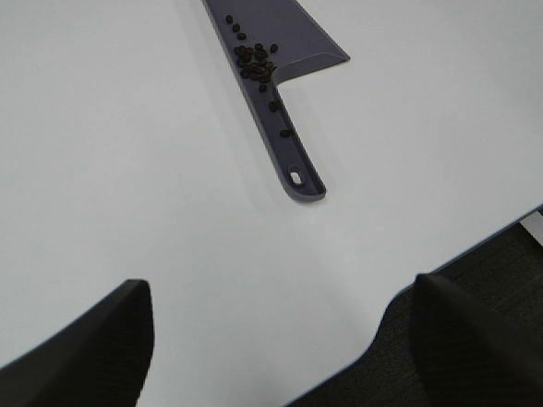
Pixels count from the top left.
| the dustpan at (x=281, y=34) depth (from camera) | 17.8 in |
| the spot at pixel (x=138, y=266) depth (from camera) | 14.1 in |
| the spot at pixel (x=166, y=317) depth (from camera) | 13.4 in |
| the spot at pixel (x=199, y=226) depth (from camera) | 14.6 in |
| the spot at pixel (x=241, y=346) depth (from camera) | 13.0 in |
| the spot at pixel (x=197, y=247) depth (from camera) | 14.3 in |
